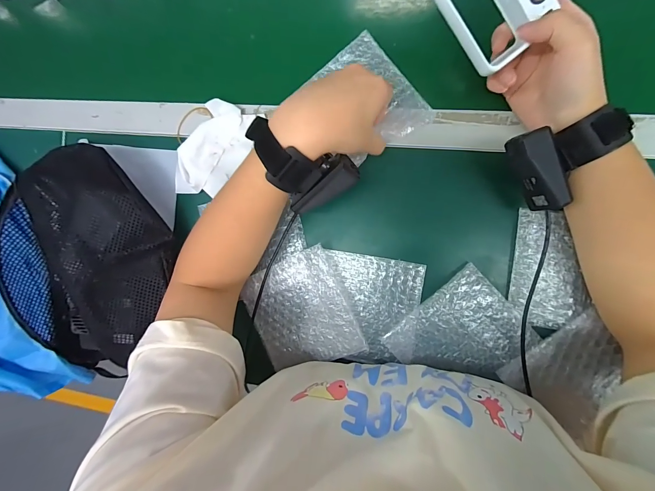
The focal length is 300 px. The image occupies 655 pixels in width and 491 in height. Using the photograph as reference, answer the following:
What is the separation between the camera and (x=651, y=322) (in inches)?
9.33

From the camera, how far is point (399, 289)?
1.092 feet

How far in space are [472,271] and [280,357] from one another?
0.234m

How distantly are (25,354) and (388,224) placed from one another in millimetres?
474

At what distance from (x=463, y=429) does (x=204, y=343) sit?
0.696 feet

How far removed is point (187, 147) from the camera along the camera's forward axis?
1.166 ft

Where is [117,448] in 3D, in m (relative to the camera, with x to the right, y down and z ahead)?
(-0.132, 0.128, 0.191)

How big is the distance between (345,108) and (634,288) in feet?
0.902

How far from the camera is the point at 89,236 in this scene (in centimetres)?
33.5

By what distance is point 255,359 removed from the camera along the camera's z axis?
1.213 feet

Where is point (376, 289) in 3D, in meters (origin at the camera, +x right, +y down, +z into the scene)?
(0.054, 0.049, 0.337)

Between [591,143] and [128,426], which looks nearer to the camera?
[128,426]

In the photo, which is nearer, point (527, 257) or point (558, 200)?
point (558, 200)

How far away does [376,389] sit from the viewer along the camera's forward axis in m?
0.278

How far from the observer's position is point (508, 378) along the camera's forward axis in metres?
0.305

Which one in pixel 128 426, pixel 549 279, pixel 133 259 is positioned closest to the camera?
pixel 128 426

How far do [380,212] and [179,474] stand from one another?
28.3 cm

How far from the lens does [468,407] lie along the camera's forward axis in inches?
9.73

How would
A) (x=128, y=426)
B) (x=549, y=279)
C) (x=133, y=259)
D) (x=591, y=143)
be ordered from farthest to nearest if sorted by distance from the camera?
(x=133, y=259), (x=549, y=279), (x=591, y=143), (x=128, y=426)

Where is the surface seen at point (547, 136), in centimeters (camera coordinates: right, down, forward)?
(18.2, -9.0, 25.0)

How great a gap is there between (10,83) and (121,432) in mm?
899

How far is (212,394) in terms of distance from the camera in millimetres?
236
